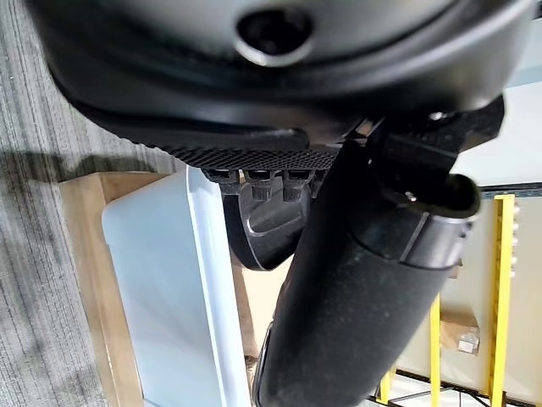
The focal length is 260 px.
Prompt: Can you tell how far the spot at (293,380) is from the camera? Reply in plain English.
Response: The spot at (293,380) is at a depth of 8.8 centimeters.

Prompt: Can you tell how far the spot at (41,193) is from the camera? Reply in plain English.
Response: The spot at (41,193) is at a depth of 50.1 centimeters.

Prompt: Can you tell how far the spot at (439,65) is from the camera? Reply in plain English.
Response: The spot at (439,65) is at a depth of 4.4 centimeters.

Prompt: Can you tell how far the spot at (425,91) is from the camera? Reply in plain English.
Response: The spot at (425,91) is at a depth of 4.9 centimeters.

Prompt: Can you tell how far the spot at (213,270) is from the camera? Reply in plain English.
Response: The spot at (213,270) is at a depth of 28.4 centimeters.

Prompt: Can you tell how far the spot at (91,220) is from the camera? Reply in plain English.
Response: The spot at (91,220) is at a depth of 47.5 centimeters.

